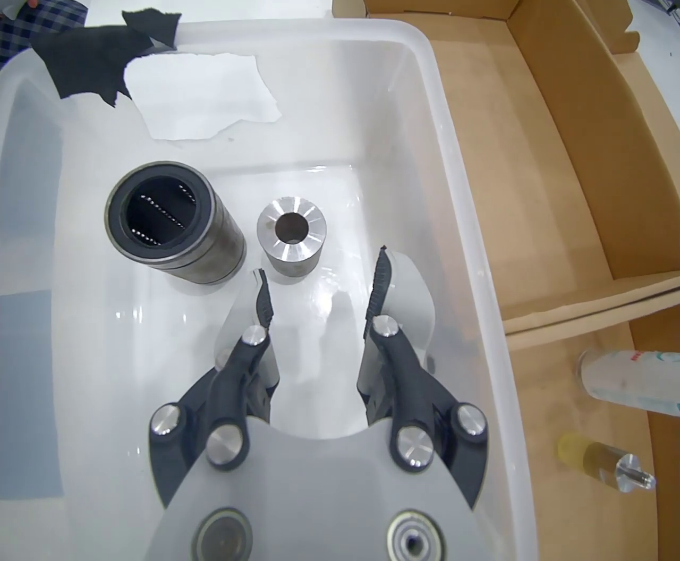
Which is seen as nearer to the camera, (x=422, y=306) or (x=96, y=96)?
(x=422, y=306)

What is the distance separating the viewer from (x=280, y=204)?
14.3 centimetres

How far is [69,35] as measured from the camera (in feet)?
0.308

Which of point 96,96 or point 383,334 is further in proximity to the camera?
point 96,96

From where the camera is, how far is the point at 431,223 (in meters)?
0.119

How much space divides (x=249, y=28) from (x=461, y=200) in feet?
0.390

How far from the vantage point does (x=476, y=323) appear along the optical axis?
0.304ft

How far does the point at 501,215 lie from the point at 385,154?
12.3 cm

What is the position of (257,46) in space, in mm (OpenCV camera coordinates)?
(-32, -104, 112)

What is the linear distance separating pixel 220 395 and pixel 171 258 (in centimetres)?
7.4

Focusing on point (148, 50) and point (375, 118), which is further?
point (375, 118)

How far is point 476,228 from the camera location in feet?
0.318

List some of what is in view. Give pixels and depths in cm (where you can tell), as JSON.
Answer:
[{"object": "small steel bushing", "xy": [290, 234], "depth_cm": 14.9}, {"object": "white bottle", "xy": [628, 380]}, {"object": "linear bearing", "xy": [172, 220], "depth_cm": 15.3}, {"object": "clear plastic bin", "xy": [467, 211]}]

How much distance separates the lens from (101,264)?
0.570 ft

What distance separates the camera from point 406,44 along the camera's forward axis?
11.4 centimetres

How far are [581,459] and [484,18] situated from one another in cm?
43.0

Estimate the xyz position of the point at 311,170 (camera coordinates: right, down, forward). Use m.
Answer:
(-0.014, -0.081, 0.202)

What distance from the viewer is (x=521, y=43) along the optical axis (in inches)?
9.73
